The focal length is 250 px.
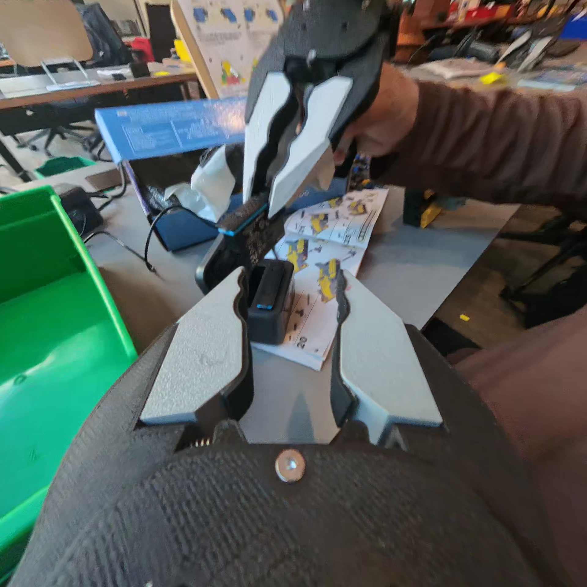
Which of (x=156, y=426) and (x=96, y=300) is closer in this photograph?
(x=156, y=426)

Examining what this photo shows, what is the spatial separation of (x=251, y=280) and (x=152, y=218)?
0.552ft

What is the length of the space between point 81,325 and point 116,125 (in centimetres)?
20.8

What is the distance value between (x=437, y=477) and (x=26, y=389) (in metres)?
0.316

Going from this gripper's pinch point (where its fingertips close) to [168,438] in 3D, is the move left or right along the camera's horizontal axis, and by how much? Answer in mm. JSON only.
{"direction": "left", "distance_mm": 29}

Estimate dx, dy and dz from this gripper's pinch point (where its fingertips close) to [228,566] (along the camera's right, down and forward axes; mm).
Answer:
(-10, 57, -114)

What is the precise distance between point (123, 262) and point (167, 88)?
1721 millimetres

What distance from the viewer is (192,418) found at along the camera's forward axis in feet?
0.204

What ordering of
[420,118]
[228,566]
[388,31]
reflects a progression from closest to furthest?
[228,566] < [388,31] < [420,118]

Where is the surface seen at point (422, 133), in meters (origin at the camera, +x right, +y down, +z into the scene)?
(0.124, -0.154, 0.238)

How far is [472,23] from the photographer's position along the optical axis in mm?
3326

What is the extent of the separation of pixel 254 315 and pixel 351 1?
0.225 metres

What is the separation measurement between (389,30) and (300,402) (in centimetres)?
27.5

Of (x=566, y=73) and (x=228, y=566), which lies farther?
(x=566, y=73)

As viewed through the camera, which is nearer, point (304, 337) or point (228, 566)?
point (228, 566)

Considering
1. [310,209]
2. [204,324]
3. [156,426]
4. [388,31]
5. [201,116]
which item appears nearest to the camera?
[156,426]

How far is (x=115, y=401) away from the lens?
6.6 centimetres

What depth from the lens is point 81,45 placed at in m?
1.219

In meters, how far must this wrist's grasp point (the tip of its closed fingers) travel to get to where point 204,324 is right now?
0.074

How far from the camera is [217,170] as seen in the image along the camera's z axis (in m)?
0.275

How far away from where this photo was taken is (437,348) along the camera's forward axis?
337 millimetres

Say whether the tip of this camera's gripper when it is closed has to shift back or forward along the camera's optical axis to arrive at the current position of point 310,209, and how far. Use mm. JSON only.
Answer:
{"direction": "forward", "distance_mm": 260}

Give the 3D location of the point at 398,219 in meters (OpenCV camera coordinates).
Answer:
(0.166, -0.117, 0.389)

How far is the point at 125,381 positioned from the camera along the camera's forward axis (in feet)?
0.232

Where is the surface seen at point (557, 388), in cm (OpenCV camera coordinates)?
(15.6, 5.6, 14.5)

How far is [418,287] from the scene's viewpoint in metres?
0.290

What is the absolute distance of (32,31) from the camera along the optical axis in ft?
3.602
